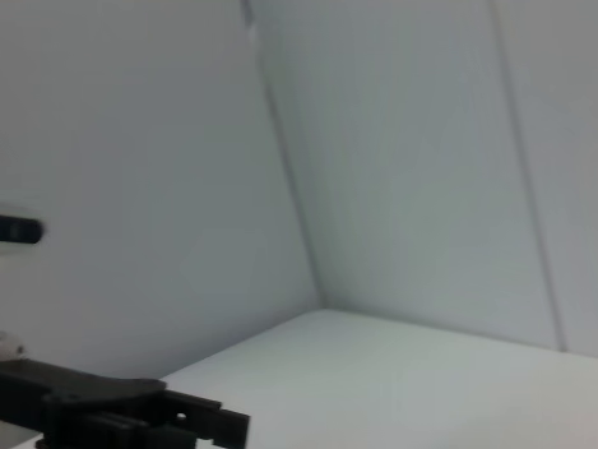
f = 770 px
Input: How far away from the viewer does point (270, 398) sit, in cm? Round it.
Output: Looks like 73 centimeters.
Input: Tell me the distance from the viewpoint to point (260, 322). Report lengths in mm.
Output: 987 millimeters, roughly.
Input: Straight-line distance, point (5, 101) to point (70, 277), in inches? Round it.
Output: I get 8 inches.
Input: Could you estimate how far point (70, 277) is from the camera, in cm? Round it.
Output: 87 centimeters.
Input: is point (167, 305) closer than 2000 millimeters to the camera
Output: yep
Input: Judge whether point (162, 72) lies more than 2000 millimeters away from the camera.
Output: nope
